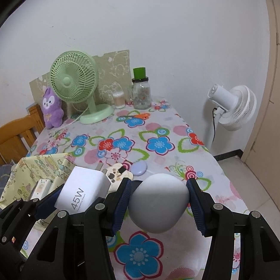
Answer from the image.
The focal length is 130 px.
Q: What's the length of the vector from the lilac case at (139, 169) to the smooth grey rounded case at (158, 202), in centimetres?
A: 21.0 cm
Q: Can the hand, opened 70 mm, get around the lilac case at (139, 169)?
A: Yes
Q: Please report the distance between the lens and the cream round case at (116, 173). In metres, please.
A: 0.296 m
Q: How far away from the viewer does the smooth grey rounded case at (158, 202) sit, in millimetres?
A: 99 mm
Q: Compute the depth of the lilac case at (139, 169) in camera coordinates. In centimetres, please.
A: 30.5 cm
